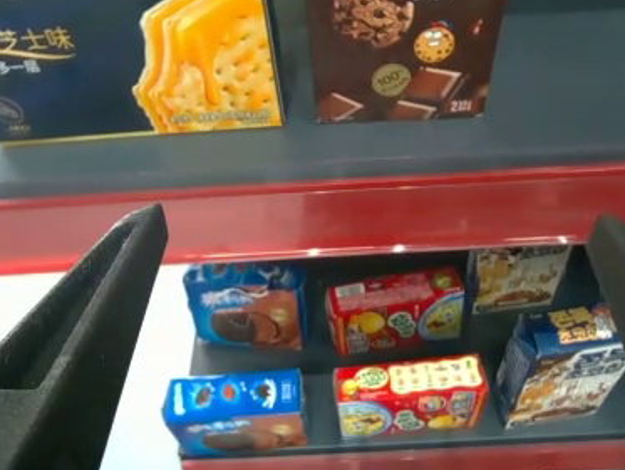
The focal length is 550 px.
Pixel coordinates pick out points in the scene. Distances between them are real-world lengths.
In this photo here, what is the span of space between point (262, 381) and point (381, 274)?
179 millimetres

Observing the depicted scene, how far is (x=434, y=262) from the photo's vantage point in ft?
1.964

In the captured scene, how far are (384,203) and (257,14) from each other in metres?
0.101

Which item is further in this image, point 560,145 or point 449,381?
point 449,381

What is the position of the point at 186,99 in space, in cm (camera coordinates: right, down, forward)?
(-6.0, -6.4, 26.8)

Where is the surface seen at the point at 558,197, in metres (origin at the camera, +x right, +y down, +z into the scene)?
(0.120, -0.018, 0.263)

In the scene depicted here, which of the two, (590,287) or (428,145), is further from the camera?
(590,287)

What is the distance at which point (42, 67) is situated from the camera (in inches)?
10.03

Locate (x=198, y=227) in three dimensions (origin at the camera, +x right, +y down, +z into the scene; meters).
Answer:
(-0.055, -0.003, 0.270)

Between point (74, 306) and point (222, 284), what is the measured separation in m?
0.480

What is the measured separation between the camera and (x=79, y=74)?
10.12 inches

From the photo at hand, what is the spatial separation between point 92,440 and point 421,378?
0.445 meters

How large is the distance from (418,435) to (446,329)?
119 millimetres

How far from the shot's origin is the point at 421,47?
248mm

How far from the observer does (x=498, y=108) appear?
28.5cm

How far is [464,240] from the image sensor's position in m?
0.276

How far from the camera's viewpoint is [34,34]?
0.243 m

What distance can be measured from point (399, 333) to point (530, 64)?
0.350 metres

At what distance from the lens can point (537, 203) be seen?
264 millimetres

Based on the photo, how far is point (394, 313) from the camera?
0.571 m

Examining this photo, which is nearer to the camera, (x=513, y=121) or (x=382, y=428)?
(x=513, y=121)
